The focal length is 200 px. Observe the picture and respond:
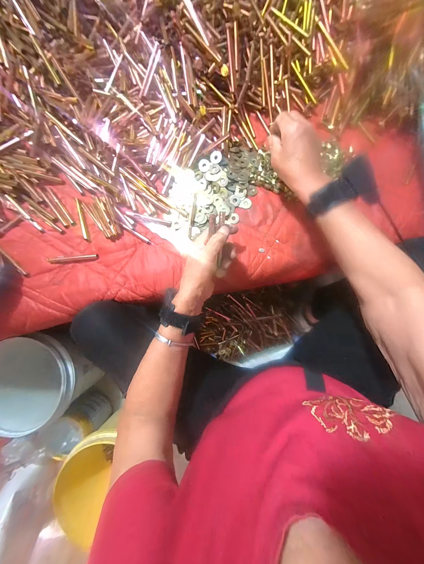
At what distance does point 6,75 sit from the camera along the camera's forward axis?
364mm

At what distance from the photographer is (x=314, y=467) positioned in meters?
0.194

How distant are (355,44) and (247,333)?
27.64 inches

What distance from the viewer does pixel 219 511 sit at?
0.589ft

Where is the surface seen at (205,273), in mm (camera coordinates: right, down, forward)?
(-9, -12, 278)

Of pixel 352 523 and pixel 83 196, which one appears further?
pixel 83 196

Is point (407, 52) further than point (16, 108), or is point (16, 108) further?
point (16, 108)

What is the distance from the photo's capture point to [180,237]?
0.385 m

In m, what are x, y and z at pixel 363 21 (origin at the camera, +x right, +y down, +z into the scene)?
(0.266, -0.460, 0.344)

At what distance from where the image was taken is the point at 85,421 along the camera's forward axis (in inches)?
26.40

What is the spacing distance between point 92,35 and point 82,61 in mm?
86

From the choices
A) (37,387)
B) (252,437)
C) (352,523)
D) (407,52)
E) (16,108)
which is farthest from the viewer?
(37,387)

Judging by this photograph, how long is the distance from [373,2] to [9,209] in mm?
758

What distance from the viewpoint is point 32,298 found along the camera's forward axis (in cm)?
37.3

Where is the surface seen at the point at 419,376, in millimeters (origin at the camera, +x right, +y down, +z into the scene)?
(218, 100, 205)

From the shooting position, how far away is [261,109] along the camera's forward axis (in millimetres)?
405

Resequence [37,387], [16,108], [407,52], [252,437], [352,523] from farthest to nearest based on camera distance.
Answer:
[37,387] → [16,108] → [407,52] → [252,437] → [352,523]

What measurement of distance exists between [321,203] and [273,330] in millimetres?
499

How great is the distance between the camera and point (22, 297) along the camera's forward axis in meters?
0.371

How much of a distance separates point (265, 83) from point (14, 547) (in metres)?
1.338

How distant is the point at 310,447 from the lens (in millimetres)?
212

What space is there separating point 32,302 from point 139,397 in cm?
29.0

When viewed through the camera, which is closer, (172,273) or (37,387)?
(172,273)
